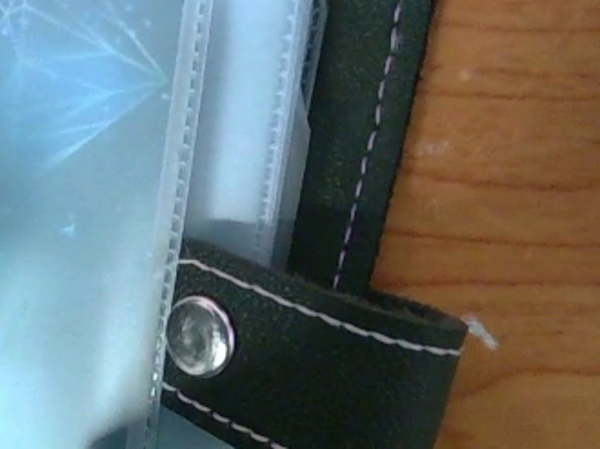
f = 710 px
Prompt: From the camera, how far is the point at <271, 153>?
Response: Around 8.4cm.

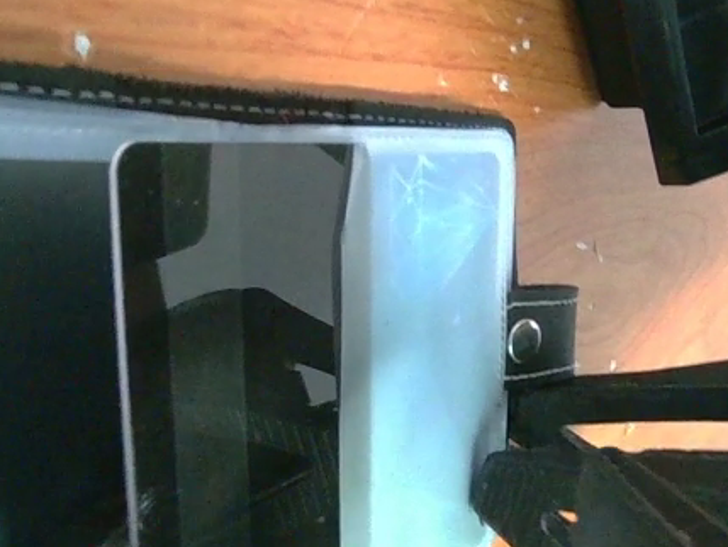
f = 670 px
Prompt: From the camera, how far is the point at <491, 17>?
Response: Around 15.1cm.

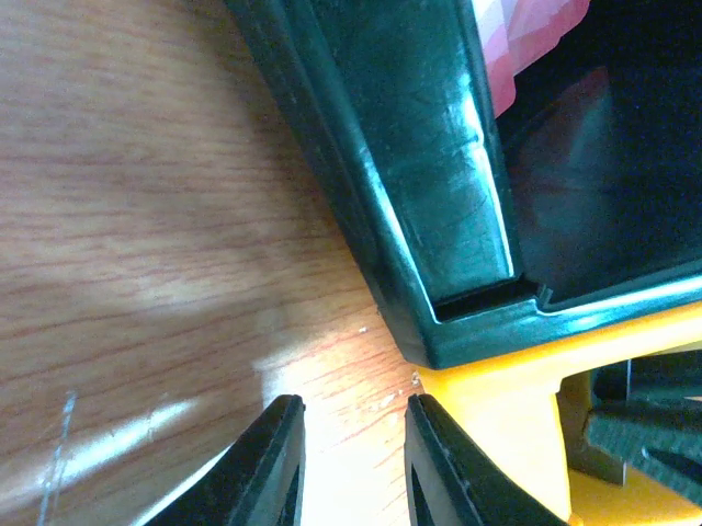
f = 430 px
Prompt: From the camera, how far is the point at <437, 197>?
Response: Around 6.6cm.

